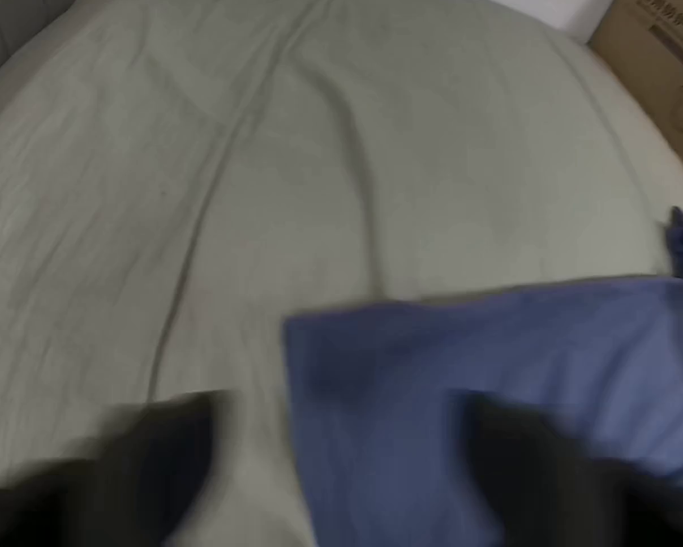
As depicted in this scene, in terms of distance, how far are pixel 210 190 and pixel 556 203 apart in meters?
0.295

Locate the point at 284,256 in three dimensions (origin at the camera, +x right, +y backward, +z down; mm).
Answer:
(-35, -193, -10)

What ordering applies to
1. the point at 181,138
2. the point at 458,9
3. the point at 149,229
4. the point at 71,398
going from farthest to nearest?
the point at 458,9 → the point at 181,138 → the point at 149,229 → the point at 71,398

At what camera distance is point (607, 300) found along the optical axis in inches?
8.43

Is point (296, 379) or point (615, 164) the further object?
point (615, 164)

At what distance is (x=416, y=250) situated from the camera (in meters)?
0.207

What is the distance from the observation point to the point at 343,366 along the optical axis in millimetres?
169

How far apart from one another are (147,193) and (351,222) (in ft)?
0.482

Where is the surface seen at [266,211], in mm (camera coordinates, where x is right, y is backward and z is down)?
(-49, -204, -40)

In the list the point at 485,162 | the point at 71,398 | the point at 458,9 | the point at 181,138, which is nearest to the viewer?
the point at 71,398

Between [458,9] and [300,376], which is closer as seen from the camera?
[300,376]

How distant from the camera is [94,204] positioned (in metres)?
0.188

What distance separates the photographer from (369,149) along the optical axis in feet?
0.791

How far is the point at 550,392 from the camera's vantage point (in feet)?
0.574

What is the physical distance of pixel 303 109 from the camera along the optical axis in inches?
9.93

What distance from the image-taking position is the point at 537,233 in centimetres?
23.2

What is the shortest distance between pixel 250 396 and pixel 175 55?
1.180 feet

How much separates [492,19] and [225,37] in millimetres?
546

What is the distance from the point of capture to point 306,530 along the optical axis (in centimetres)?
13.0

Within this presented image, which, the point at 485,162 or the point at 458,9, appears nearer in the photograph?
the point at 485,162

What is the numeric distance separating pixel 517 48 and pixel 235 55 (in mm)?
477

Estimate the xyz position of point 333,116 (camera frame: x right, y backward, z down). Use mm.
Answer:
(-7, -253, -133)

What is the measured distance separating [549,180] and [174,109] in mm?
357
